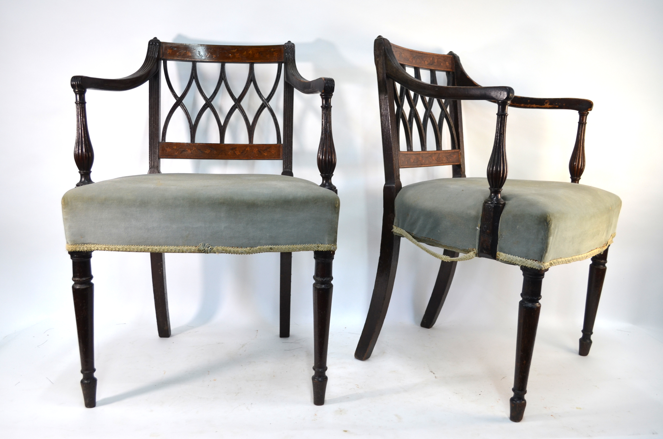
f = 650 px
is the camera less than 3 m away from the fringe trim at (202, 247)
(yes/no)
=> yes
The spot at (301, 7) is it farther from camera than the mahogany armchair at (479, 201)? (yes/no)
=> yes
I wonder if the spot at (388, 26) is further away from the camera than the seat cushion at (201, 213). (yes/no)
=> yes
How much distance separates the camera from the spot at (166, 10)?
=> 174.3 cm
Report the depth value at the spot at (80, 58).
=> 174.6 cm
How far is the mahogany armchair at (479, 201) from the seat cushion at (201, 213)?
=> 53.3 cm
